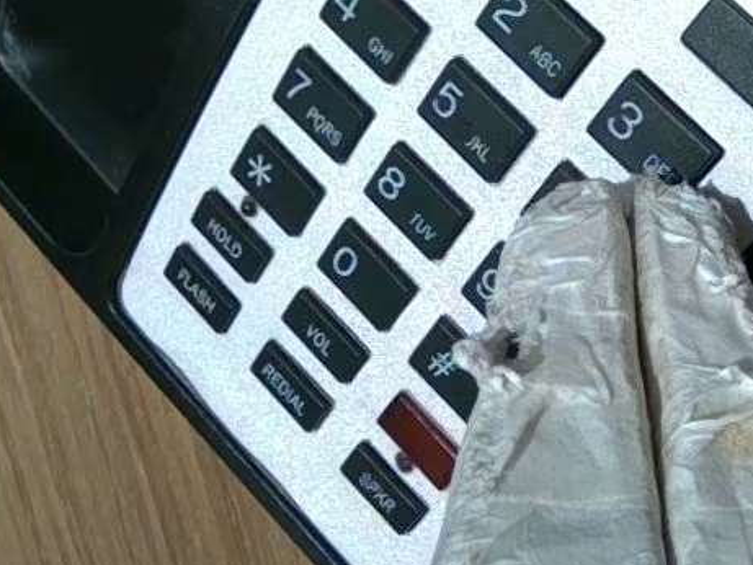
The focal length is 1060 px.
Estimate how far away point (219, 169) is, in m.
0.166
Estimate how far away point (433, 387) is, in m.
0.156
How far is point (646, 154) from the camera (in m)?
0.131
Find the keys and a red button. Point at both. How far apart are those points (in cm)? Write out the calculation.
Keys: pixel (433, 113), depth ≈ 14.4 cm
Red button: pixel (420, 435), depth ≈ 15.9 cm
Gap across the image ≈ 4.6 cm
Depth gap = 15.9 − 14.4 = 1.5 cm
Straight-line distance = √(gap across the image² + depth gap²) = √(4.6² + 1.5²) = 4.8 cm
